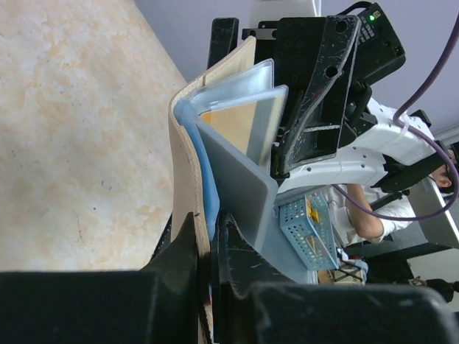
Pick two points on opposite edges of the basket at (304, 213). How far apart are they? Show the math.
Real span ~ 21.9 cm
Edges: (300, 198), (315, 270)
Apparent span = sqrt((315 - 300)**2 + (270 - 198)**2) = 74 px
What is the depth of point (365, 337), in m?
0.031
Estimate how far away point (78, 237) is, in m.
0.329
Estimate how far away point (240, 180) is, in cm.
13.4
